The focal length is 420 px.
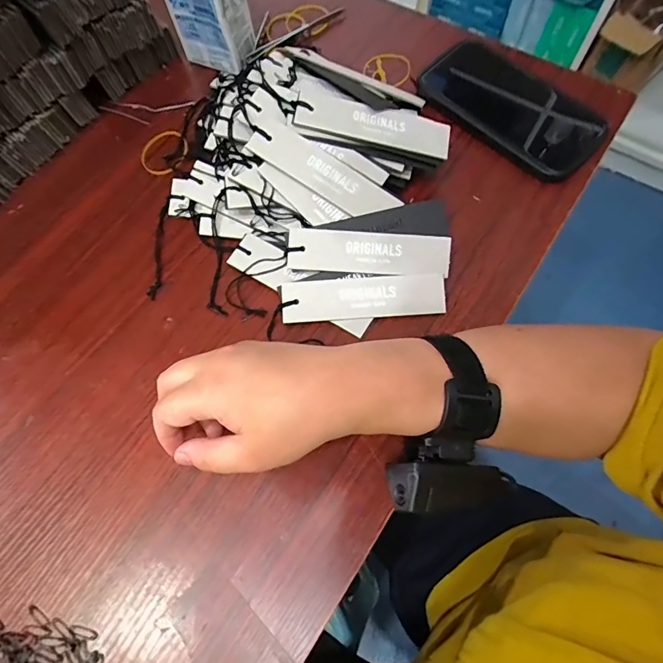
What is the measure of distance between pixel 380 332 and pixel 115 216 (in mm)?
263

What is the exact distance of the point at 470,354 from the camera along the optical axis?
0.853 ft

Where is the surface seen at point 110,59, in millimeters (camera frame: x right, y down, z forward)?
(-208, -256, 400)

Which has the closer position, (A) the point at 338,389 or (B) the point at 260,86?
(A) the point at 338,389

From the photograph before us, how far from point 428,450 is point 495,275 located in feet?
0.537

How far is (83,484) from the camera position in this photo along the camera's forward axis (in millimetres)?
304

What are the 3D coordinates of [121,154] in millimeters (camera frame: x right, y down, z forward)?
(-203, -171, 409)

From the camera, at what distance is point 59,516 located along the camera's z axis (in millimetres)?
295

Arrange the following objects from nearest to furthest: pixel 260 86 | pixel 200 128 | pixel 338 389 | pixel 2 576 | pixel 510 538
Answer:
pixel 338 389 < pixel 2 576 < pixel 260 86 < pixel 200 128 < pixel 510 538

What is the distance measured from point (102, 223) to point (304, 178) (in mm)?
197

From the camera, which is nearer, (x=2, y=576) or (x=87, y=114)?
(x=2, y=576)

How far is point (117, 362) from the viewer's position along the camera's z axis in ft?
1.097

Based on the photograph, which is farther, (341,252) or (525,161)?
(525,161)

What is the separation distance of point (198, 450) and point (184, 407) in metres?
0.031

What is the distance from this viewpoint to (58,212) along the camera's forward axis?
39.4cm

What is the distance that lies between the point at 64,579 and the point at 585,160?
0.528 metres

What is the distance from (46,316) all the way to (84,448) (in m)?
0.121

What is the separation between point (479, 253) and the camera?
13.79 inches

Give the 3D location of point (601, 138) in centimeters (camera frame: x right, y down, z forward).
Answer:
(22.7, -16.2, 35.7)

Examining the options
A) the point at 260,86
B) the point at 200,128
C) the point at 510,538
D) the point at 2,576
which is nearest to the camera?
the point at 2,576

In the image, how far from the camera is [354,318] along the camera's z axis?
0.334m

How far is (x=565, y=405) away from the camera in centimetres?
26.0

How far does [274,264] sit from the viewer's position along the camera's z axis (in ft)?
1.121
